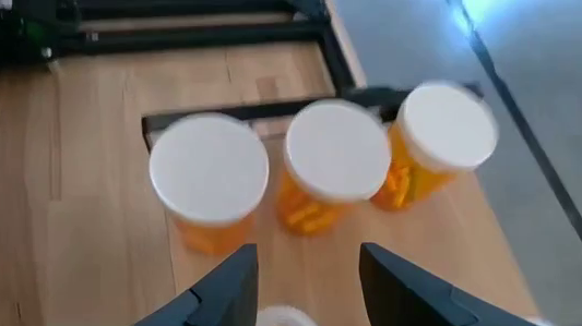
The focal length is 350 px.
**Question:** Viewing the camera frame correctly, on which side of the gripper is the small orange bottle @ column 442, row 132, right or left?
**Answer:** Right.

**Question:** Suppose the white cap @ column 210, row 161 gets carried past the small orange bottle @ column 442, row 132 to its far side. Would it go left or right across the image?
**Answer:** Right.

